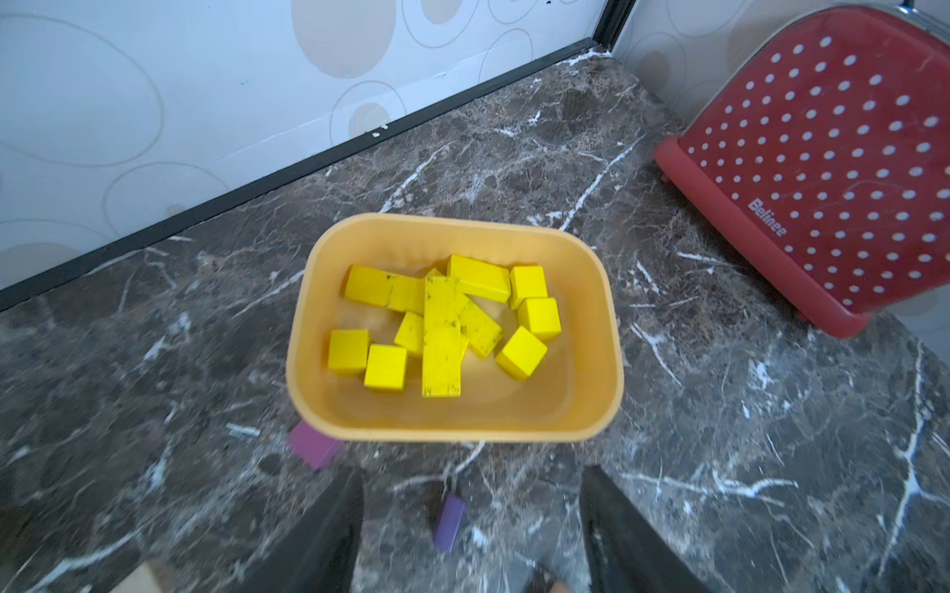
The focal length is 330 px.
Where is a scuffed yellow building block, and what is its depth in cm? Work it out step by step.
Location: (522, 353)
Edges: (507, 343), (536, 366)
Size in the image = sqrt((536 - 507)**2 + (366 - 343)**2) = 37 px
Real size ~ 3.1 cm
Distance from the camera = focal length * real size / size in the image = 330 * 3.1 / 37 = 27.6 cm
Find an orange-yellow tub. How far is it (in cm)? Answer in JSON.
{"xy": [562, 406], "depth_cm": 30.0}
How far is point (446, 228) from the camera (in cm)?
28.7
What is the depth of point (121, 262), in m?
0.299
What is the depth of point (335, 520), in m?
0.075
